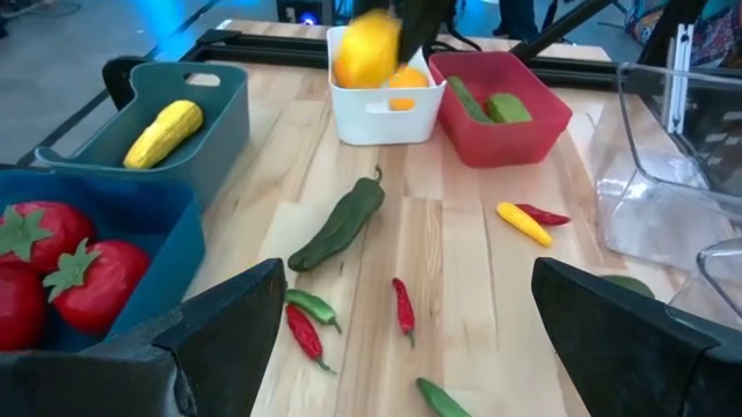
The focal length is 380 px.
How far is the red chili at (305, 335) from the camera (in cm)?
31.4
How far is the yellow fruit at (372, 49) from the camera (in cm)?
29.2
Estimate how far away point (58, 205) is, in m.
0.306
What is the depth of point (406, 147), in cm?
48.4
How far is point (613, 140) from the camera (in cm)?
41.8
